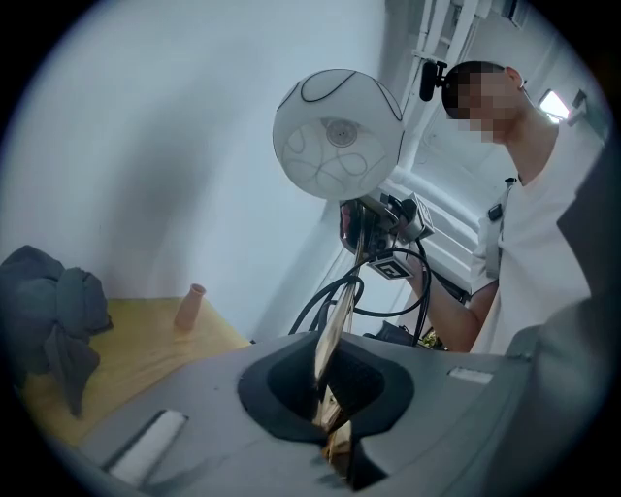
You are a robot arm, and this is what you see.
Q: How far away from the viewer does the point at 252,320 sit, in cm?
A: Approximately 109.6 centimetres.
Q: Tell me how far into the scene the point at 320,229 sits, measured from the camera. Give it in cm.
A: Approximately 140.9 centimetres.
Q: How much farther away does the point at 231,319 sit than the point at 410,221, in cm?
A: Approximately 58.2 centimetres.
